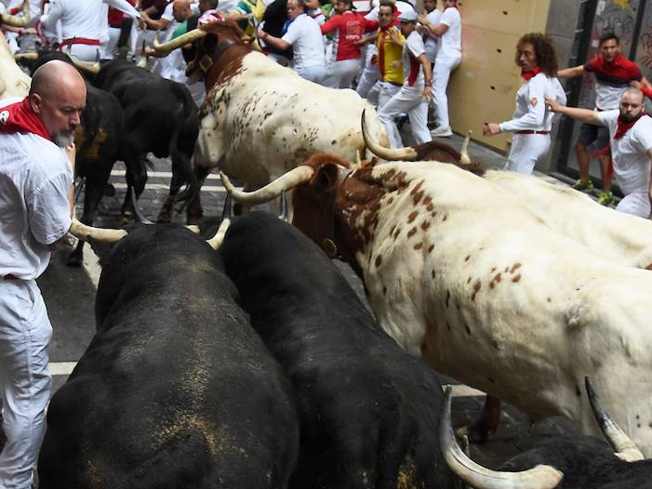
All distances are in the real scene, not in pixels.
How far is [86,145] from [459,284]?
4.51 m

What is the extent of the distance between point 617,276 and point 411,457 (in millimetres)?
1432

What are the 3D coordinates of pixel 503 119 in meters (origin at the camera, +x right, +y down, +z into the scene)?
(2.82, -1.98, 15.60)

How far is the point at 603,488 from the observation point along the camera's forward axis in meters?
3.18

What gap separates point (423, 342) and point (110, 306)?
1.85 meters

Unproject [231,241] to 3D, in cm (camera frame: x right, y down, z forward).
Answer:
(-51, -2, 526)

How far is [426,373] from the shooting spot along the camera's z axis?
4271 millimetres

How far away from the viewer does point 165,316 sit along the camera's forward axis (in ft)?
12.8

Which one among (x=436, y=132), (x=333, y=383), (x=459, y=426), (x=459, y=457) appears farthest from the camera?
(x=436, y=132)

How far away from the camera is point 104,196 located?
10633 mm

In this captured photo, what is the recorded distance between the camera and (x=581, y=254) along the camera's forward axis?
194 inches

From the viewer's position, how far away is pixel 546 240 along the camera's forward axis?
5116 millimetres

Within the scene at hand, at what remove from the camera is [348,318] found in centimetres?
453

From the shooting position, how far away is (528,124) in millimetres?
10265

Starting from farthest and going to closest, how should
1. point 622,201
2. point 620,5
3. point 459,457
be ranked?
1. point 620,5
2. point 622,201
3. point 459,457

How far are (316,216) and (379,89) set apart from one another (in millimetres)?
8093

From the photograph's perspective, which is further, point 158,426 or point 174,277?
point 174,277

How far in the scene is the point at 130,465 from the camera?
3.27m

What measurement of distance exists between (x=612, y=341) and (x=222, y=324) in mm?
1732

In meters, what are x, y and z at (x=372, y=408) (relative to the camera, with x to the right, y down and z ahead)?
(0.18, 0.65, 3.88)

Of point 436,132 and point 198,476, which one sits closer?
point 198,476

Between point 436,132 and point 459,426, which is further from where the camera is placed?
point 436,132

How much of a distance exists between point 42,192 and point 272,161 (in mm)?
4686
